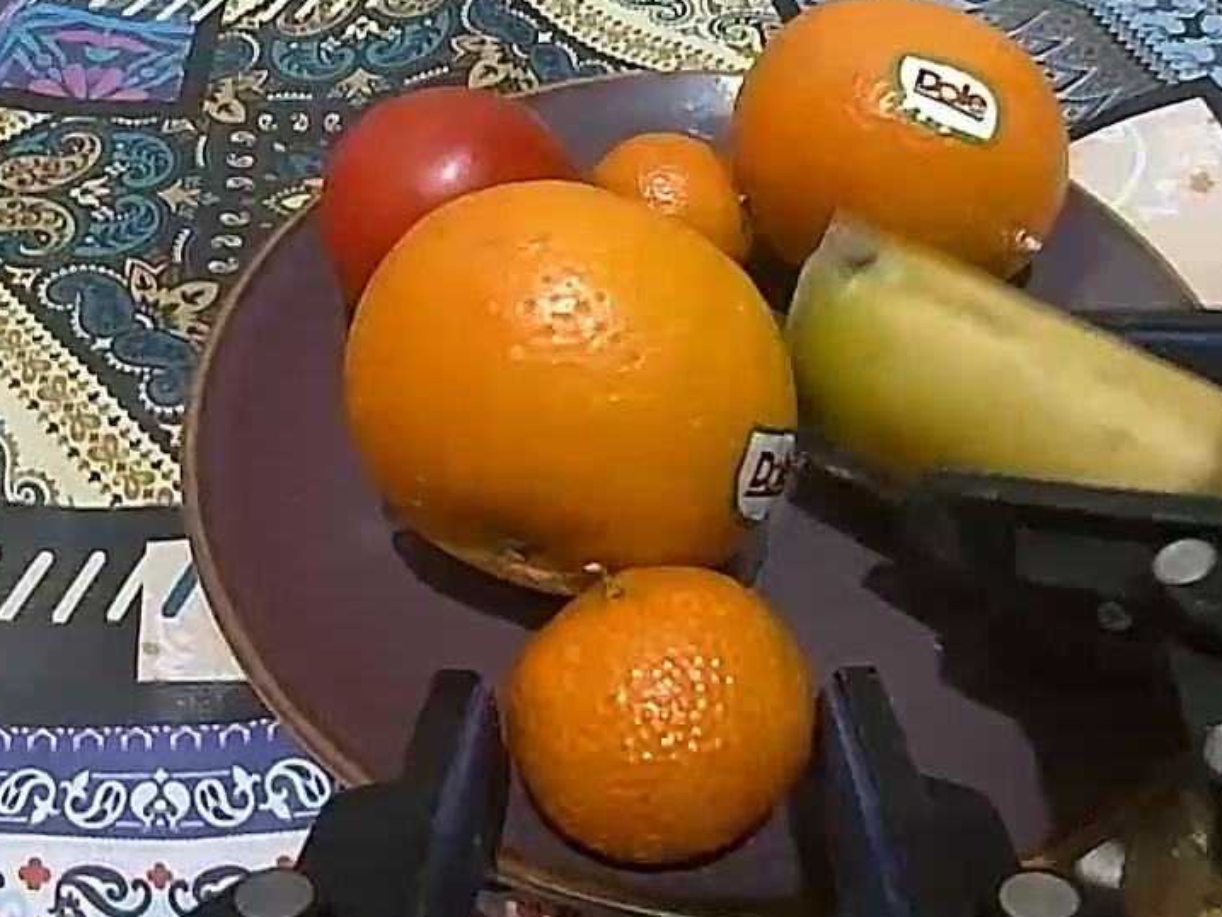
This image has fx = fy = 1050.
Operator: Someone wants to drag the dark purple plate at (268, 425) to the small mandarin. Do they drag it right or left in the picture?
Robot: Right
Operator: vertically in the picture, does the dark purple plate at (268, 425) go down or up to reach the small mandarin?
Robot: Down
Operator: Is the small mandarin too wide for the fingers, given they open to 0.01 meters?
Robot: Yes
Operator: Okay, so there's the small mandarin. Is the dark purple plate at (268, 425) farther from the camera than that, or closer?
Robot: Farther
